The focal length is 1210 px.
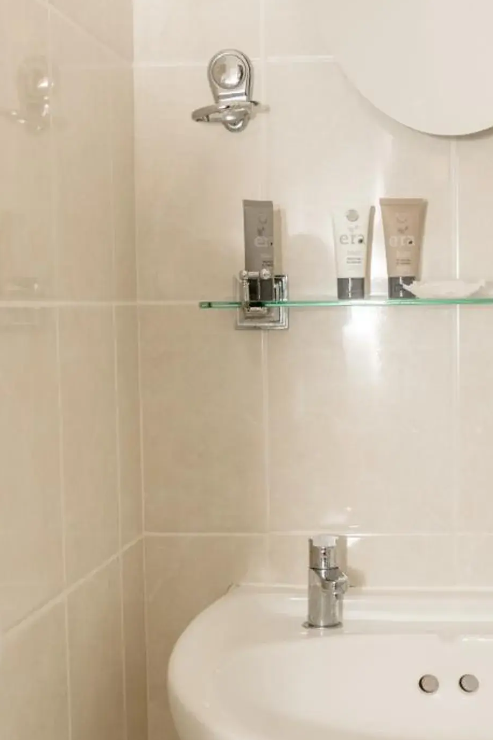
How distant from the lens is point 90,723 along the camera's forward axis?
4.00ft

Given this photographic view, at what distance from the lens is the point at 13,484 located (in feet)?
3.25

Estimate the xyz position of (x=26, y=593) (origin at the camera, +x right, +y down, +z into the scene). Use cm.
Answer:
(-18, 18, 102)

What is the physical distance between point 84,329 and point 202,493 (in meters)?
0.31

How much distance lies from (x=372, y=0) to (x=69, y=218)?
45 centimetres

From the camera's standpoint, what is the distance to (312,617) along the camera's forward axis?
132cm

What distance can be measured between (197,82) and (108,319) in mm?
302

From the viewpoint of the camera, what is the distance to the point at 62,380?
1120 millimetres

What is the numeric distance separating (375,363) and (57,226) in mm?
434

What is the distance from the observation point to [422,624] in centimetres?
132

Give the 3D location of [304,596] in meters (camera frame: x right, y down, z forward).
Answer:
(0.07, 0.25, 1.37)

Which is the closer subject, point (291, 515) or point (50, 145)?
point (50, 145)

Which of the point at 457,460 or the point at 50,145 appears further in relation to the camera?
the point at 457,460

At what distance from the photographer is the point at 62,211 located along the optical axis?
1.11 m

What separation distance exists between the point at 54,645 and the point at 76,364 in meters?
0.26

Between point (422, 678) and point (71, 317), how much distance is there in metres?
0.52

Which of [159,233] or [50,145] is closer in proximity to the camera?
[50,145]

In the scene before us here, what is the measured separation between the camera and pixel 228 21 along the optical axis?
4.46 ft

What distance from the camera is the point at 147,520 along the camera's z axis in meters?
1.42

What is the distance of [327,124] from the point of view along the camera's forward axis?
1354 millimetres

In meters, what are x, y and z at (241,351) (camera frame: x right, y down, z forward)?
(0.00, -0.02, 1.39)
